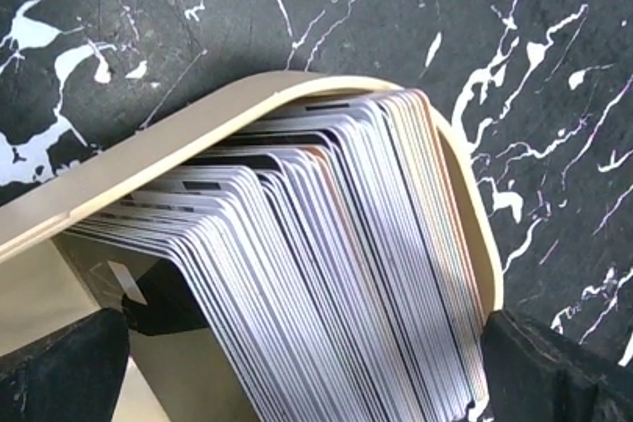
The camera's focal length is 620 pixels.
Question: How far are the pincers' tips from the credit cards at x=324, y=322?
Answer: 23 millimeters

